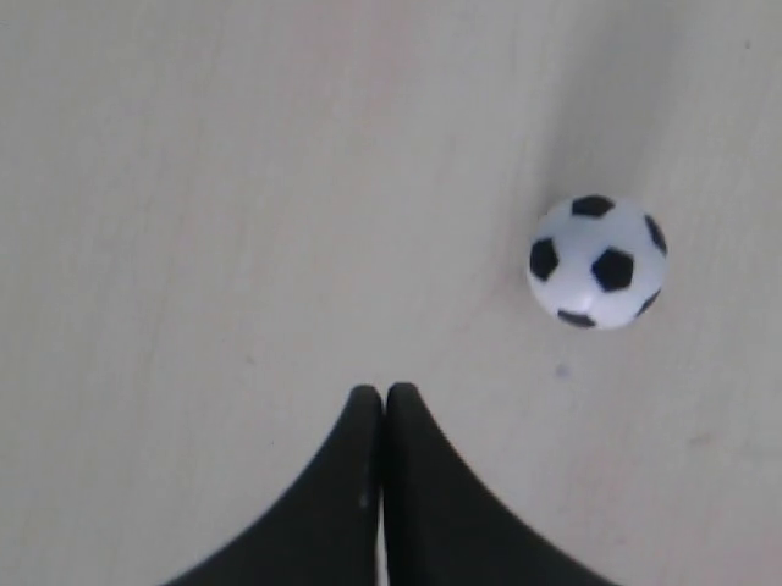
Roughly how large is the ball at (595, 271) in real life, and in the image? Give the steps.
Physical span ≈ 3.3 cm
Edges: (585, 327), (609, 199)
Apparent span = √((609 - 585)² + (327 - 199)²) = 130 px
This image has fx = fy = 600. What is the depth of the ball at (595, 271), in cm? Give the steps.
Depth = focal length · physical span / apparent span = 600 · 3.3 / 130 = 15.2 cm
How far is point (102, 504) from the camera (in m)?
0.18
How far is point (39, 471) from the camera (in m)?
0.17
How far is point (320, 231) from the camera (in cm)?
17.4
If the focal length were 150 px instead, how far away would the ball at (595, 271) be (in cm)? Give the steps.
Depth = focal length · physical span / apparent span = 150 · 3.3 / 130 = 3.8 cm
